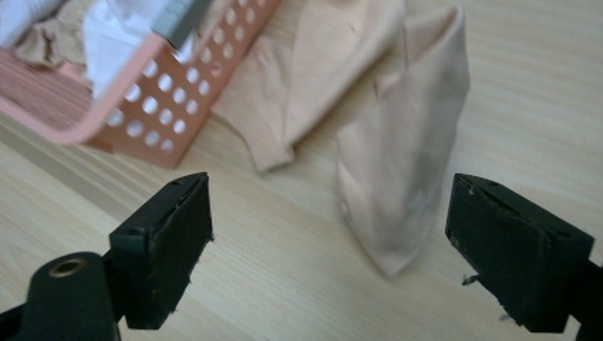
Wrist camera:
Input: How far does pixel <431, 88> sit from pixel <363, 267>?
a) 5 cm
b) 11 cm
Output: b
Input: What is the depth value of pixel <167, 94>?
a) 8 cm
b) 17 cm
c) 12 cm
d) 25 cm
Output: b
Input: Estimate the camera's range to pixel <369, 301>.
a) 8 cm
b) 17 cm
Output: b
